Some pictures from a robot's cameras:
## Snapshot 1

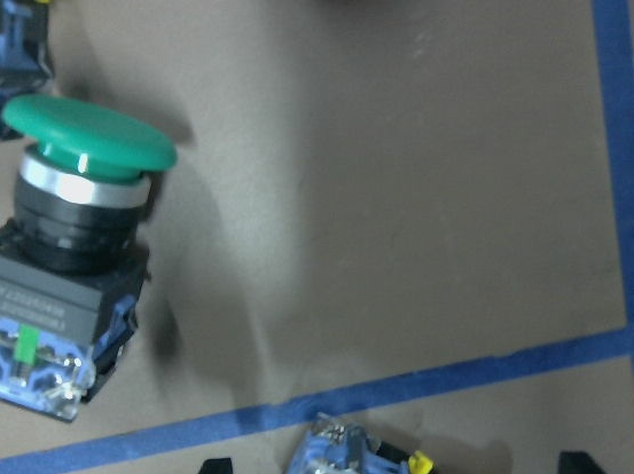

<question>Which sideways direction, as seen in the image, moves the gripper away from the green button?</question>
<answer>Right.</answer>
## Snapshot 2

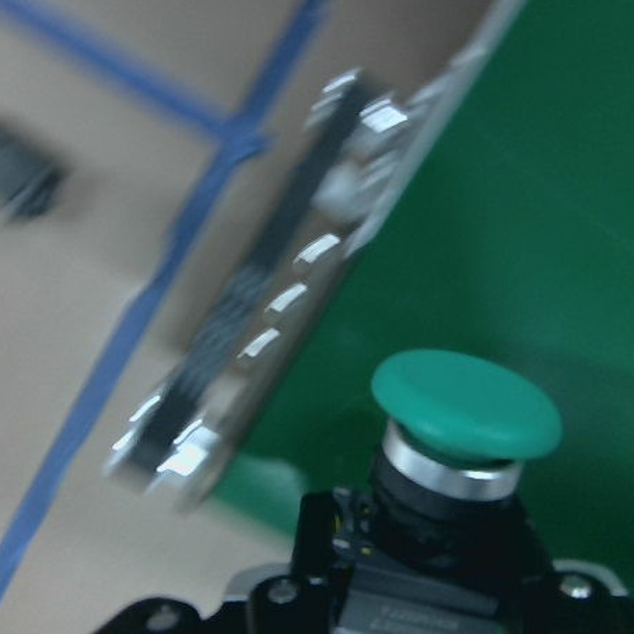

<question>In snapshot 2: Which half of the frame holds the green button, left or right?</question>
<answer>Right.</answer>
